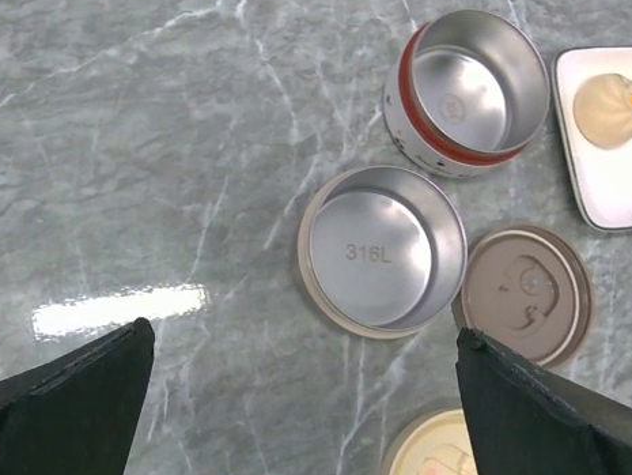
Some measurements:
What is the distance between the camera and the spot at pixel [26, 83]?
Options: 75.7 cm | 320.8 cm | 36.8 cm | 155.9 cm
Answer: 36.8 cm
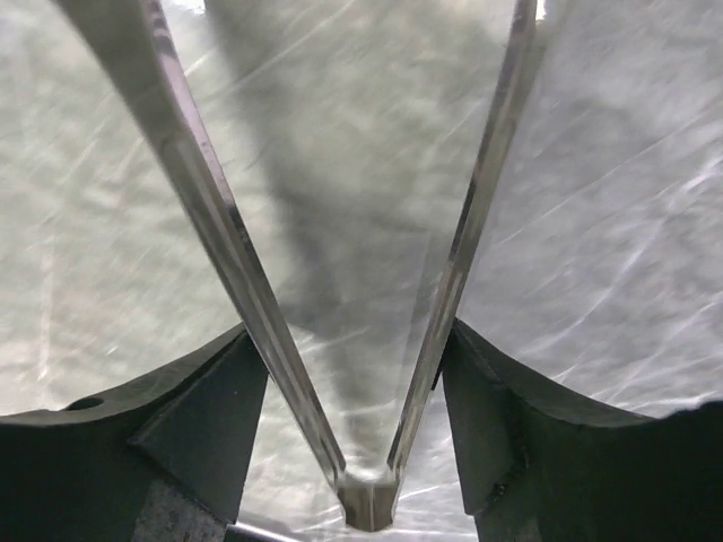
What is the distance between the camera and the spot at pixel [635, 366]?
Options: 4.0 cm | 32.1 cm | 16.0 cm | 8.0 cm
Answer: 16.0 cm
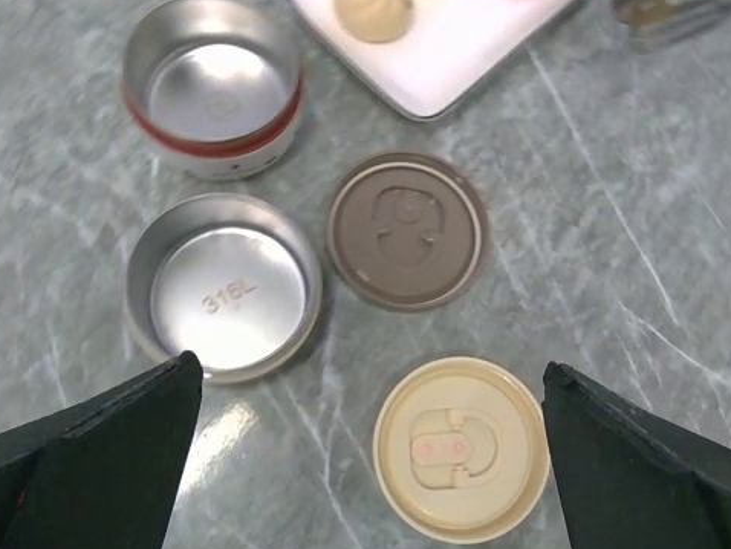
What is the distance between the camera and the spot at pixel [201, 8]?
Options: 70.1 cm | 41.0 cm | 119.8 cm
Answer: 41.0 cm
